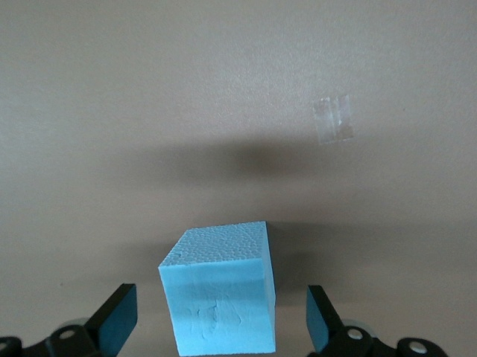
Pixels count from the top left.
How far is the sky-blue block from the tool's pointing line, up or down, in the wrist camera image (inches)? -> 0.6 inches up
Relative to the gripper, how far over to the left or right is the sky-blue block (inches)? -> 0.1 inches left
